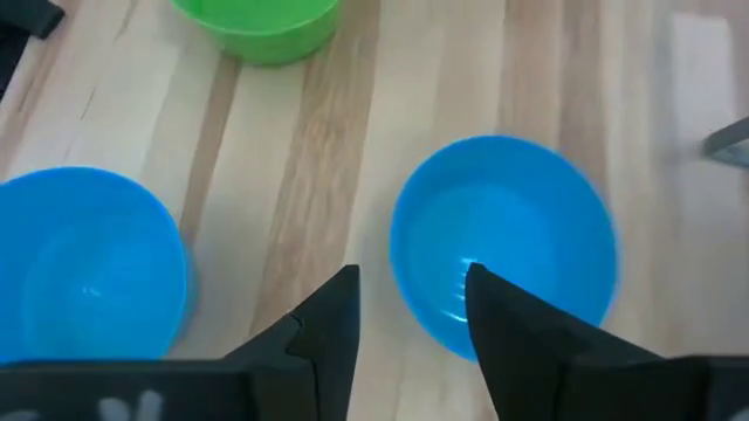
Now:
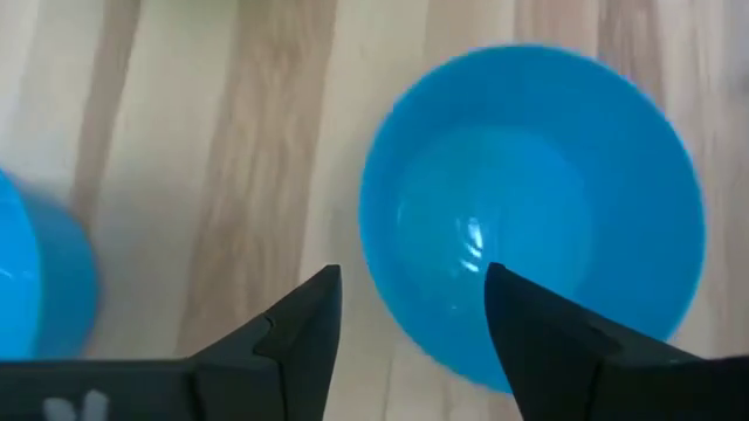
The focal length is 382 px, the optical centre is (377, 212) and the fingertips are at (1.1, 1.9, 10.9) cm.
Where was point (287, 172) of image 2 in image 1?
[333, 213]
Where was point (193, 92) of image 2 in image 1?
[267, 156]
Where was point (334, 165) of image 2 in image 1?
[367, 209]
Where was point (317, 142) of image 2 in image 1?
[355, 193]
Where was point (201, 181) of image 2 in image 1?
[271, 218]
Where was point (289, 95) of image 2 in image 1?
[336, 160]
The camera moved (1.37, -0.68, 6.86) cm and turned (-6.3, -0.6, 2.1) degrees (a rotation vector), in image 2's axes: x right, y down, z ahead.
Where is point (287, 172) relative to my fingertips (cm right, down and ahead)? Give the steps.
In image 1: (333, 213)
Lens distortion: small
Without the rotation = (333, 213) rotated by (6.3, 0.6, -2.1) degrees = (336, 172)
Parallax in x = 336 − 287 = 49 px
Pixels from centre = 336 − 377 = -41 px
Depth = (focal length × move right − pixels from centre × move ahead) / parallax = (382 × 1.37 − (-41) × 6.86) / 49 = (523.34 − (-281.26)) / 49 = 804.6 / 49 = 16.4 cm
Right of the camera = (x − centre x) × depth / focal length = (287 − 377) × 16.4 / 382 = -3.9 cm
Down from the camera = (y − centre y) × depth / focal length = (172 − 212) × 16.4 / 382 = -1.7 cm
From the fingertips = (right, down, depth) − fingertips = (-3.9, -1.7, 16.4) − (1.1, 1.9, 10.9) = (-5.0, -3.6, 5.5) cm
Is that point where the fingertips would close? no
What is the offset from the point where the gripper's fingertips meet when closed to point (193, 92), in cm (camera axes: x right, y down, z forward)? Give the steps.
In image 1: (267, 156)
Lens distortion: small
Without the rotation = (267, 156) rotated by (6.3, 0.6, -2.1) degrees = (266, 117)
Parallax in x = 266 − 193 = 73 px
Pixels from centre = 266 − 377 = -111 px
Depth = (focal length × move right − pixels from centre × move ahead) / parallax = (382 × 1.37 − (-111) × 6.86) / 73 = (523.34 − (-761.46)) / 73 = 1284.8 / 73 = 17.6 cm
Right of the camera = (x − centre x) × depth / focal length = (193 − 377) × 17.6 / 382 = -8.5 cm
Down from the camera = (y − centre y) × depth / focal length = (92 − 212) × 17.6 / 382 = -5.5 cm
From the fingertips = (right, down, depth) − fingertips = (-8.5, -5.5, 17.6) − (1.1, 1.9, 10.9) = (-9.6, -7.4, 6.7) cm
Is that point where the fingertips would close? no
